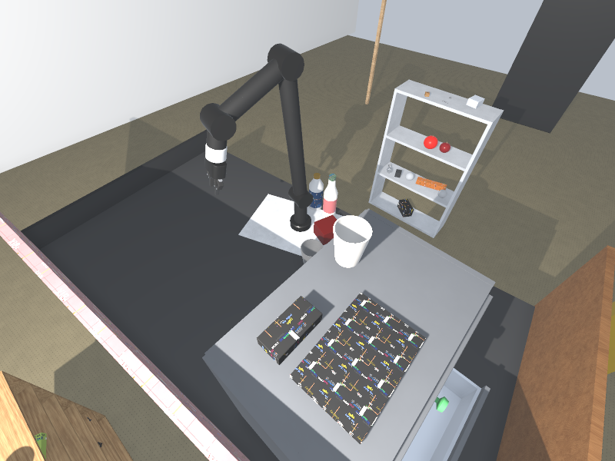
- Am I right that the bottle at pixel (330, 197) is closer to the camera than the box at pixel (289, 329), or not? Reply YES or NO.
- NO
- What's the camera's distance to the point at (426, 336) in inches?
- Estimated at 21.9 inches.
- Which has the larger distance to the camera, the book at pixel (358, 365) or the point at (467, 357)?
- Farther: the point at (467, 357)
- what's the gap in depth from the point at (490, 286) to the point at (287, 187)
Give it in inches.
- About 36.7 inches further away.
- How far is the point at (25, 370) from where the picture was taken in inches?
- About 62.3 inches from the camera.
